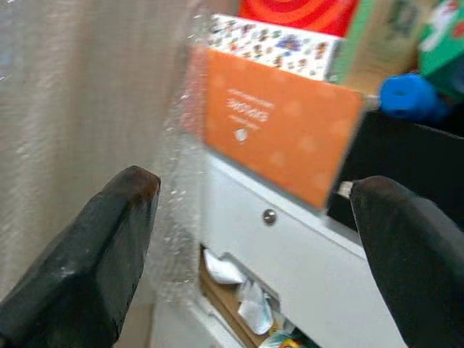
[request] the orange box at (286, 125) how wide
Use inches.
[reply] 5.2 inches wide.
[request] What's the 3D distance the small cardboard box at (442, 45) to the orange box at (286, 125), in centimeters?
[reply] Best guess: 18.5 centimeters.
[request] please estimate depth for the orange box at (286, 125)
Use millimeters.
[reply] 354 millimeters, roughly.
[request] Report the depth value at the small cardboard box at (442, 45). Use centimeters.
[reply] Depth: 31.7 centimeters.
